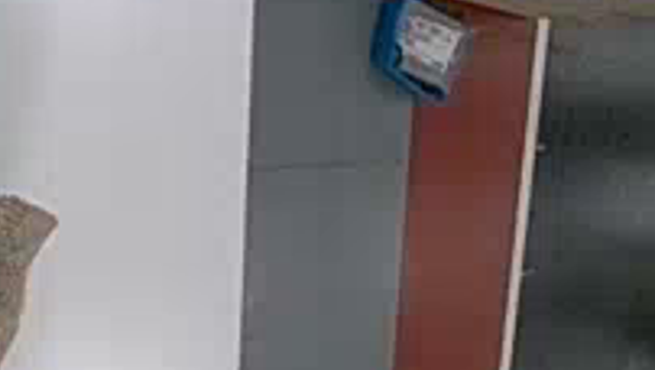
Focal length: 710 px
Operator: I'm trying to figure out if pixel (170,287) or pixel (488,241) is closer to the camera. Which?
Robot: Pixel (170,287).
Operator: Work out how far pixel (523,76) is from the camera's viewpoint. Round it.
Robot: Roughly 2.8 metres.
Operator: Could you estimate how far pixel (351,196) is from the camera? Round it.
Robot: Roughly 2.0 metres.
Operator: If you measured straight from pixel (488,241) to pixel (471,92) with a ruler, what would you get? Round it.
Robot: Roughly 0.6 metres.
